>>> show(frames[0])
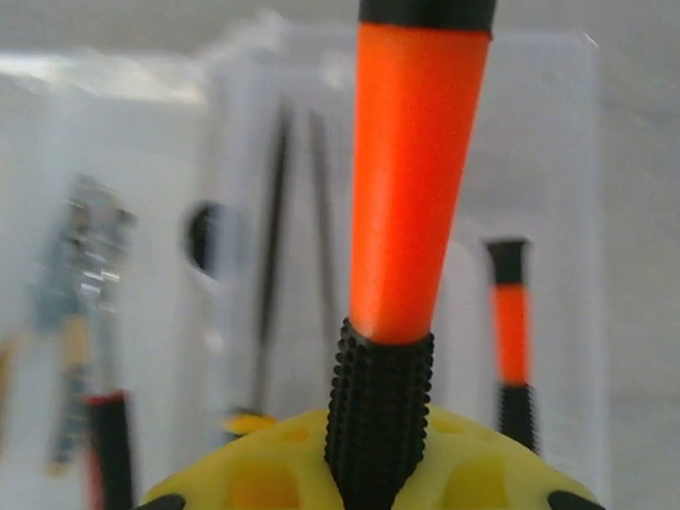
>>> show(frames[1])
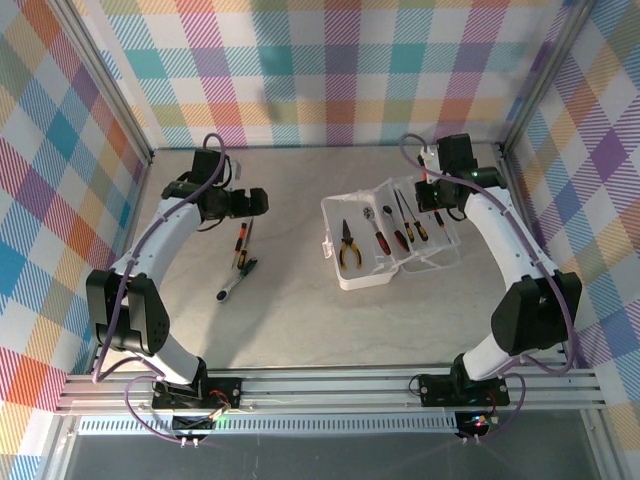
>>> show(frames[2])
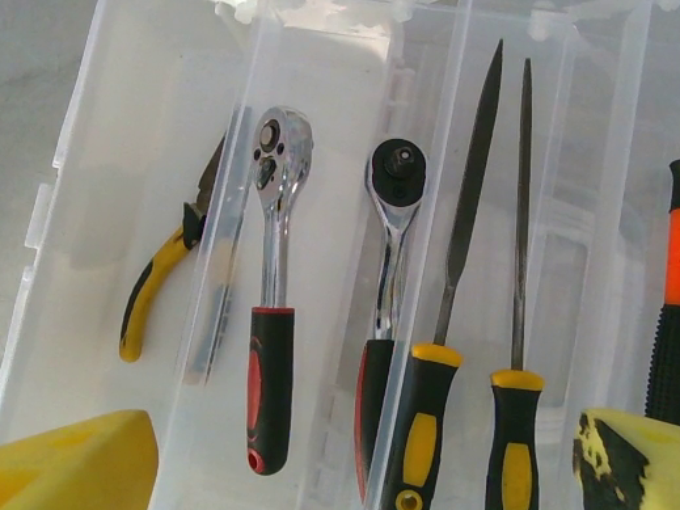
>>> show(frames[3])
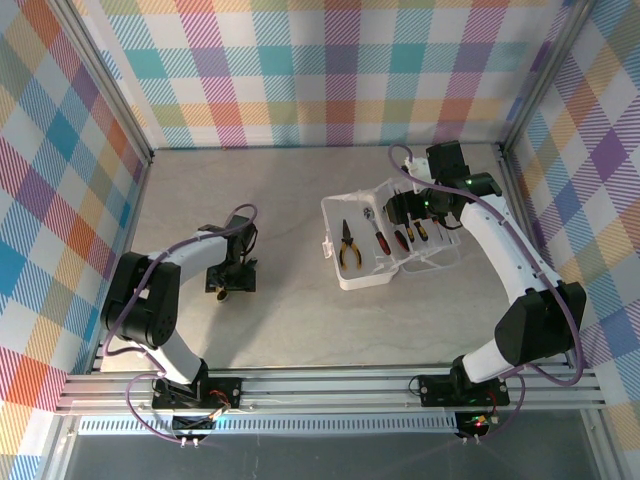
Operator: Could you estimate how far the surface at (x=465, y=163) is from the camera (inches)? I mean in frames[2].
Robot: 7.3in
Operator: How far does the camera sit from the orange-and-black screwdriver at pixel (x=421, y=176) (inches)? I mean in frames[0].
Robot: 2.1in
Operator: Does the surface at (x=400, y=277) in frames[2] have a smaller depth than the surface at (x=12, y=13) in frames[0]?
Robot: Yes
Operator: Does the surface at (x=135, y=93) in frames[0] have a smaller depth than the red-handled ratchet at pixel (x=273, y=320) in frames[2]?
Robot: No
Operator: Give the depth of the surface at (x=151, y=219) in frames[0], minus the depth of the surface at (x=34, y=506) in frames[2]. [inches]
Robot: 9.3in
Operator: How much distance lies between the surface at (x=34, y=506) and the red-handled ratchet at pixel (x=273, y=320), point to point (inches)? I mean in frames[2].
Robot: 5.8in
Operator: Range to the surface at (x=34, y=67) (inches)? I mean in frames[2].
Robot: 13.4in
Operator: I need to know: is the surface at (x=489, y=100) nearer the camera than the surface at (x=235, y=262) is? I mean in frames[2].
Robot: Yes
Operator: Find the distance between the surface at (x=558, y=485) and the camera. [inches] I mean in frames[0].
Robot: 2.5in
